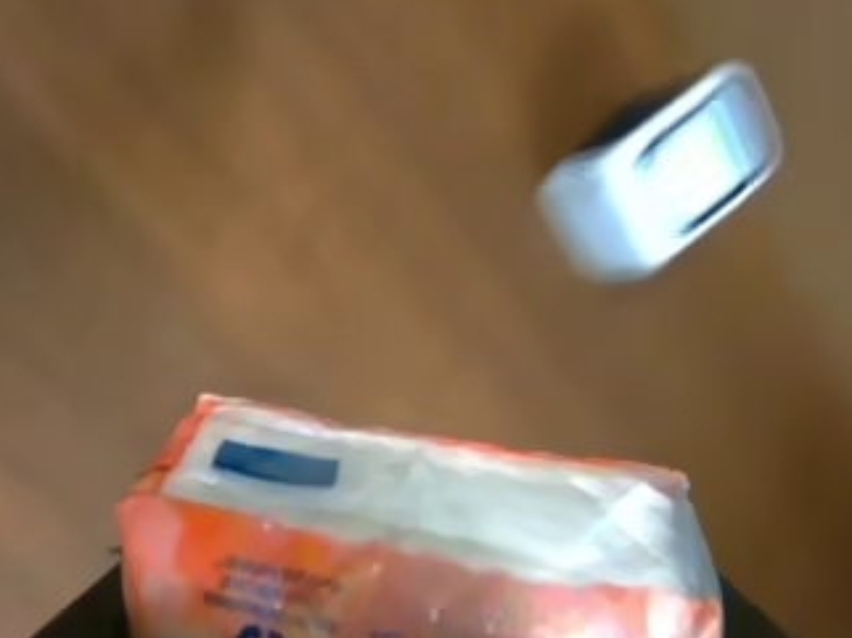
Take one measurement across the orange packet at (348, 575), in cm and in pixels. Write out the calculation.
True size ≈ 4.7 cm
Endpoints: (123, 575), (715, 575)
Size in the image = 715 − 123 = 592 px
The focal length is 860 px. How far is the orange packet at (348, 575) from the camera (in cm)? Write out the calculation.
Depth = focal length × true size ÷ size in the image = 860 × 4.7 ÷ 592 = 6.8 cm
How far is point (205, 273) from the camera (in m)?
0.45
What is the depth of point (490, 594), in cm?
6.4
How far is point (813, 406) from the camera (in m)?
0.77
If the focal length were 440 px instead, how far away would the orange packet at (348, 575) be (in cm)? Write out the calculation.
Depth = focal length × true size ÷ size in the image = 440 × 4.7 ÷ 592 = 3.5 cm
